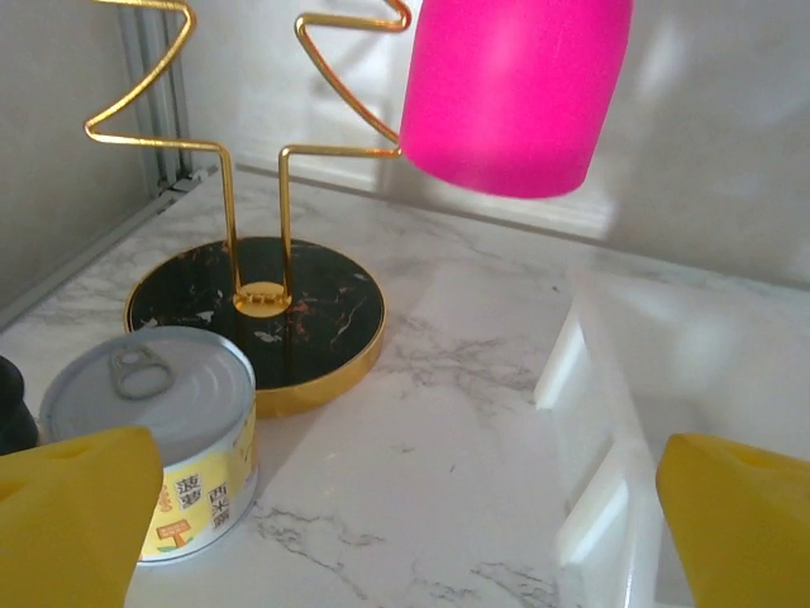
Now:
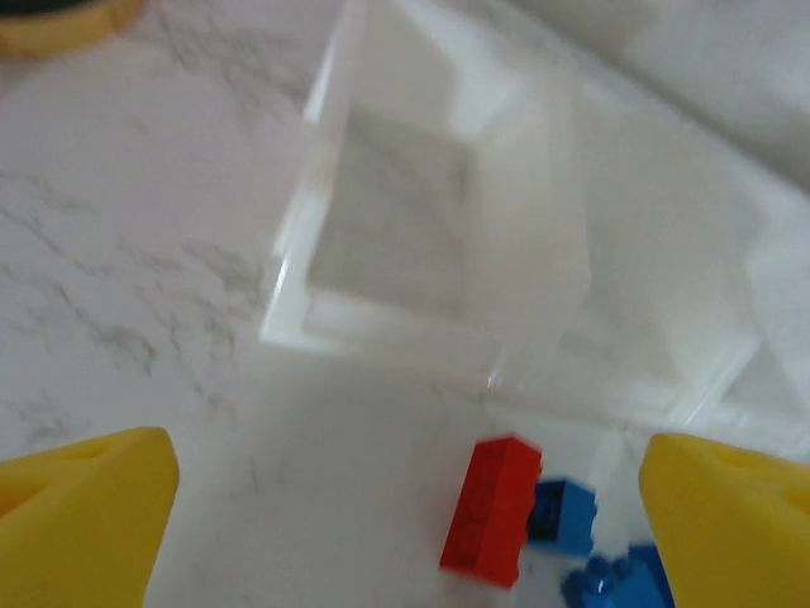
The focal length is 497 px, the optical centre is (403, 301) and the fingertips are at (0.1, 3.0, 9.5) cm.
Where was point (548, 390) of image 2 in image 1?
out of view
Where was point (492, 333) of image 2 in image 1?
out of view
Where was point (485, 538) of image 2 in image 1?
out of view
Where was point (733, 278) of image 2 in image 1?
out of view
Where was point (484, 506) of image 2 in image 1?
out of view
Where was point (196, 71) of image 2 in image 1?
[434, 386]
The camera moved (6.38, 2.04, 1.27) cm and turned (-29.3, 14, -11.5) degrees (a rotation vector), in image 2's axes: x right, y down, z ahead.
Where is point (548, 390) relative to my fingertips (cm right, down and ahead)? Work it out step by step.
In image 1: out of view, so can't triangulate
Depth ≈ 25.0 cm
Right of the camera = (x − centre x) × depth ÷ focal length = (548 − 403) × 25.0 ÷ 497 = 7.3 cm
Down from the camera = (y − centre y) × depth ÷ focal length = (390 − 301) × 25.0 ÷ 497 = 4.5 cm
From the fingertips = (right, down, depth) − fingertips = (7.3, 4.5, 25.0) − (0.1, 3.0, 9.5) = (7.2, 1.5, 15.5) cm
Is that point where the fingertips would close? no
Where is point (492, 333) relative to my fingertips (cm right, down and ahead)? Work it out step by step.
In image 1: out of view, so can't triangulate
Depth ≈ 22.9 cm
Right of the camera = (x − centre x) × depth ÷ focal length = (492 − 403) × 22.9 ÷ 497 = 4.1 cm
Down from the camera = (y − centre y) × depth ÷ focal length = (333 − 301) × 22.9 ÷ 497 = 1.5 cm
From the fingertips = (right, down, depth) − fingertips = (4.1, 1.5, 22.9) − (0.1, 3.0, 9.5) = (4.0, -1.5, 13.4) cm
Is that point where the fingertips would close? no
